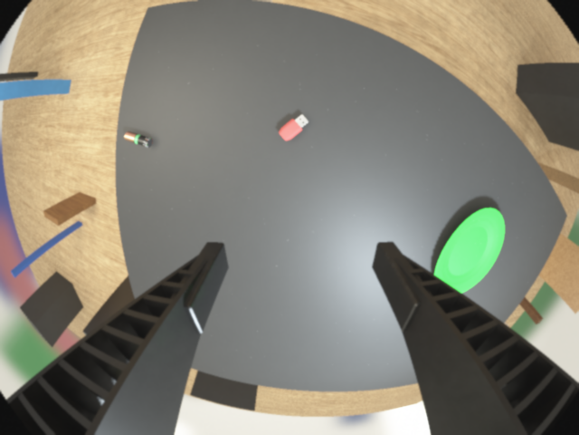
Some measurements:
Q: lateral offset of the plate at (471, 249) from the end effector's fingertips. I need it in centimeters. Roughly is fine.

Right by 36 cm

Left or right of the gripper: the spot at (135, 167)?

Left

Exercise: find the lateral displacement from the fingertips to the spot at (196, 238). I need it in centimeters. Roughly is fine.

Left by 16 cm

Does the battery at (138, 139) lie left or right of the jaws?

Left

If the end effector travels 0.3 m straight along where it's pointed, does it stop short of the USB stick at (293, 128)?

No

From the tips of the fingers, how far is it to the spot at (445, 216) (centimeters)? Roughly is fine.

~32 cm

